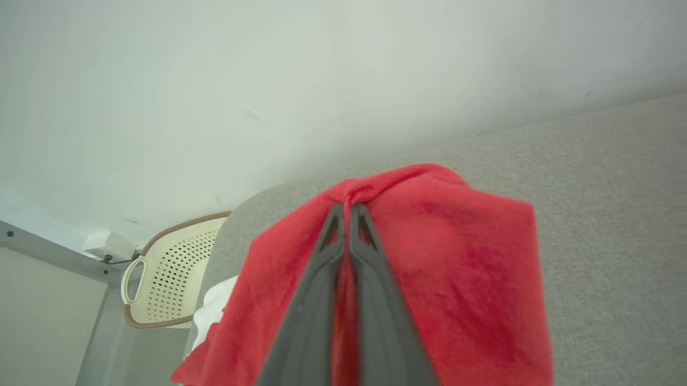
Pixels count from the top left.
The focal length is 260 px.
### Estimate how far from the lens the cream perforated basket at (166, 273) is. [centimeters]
About 58.6 centimeters.

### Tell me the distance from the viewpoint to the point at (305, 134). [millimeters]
About 387 millimeters.

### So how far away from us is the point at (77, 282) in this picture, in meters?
About 0.580 meters.

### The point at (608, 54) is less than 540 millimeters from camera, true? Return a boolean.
True

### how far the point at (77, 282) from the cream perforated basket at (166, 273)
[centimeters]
About 21.9 centimeters.

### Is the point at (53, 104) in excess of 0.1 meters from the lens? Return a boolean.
True

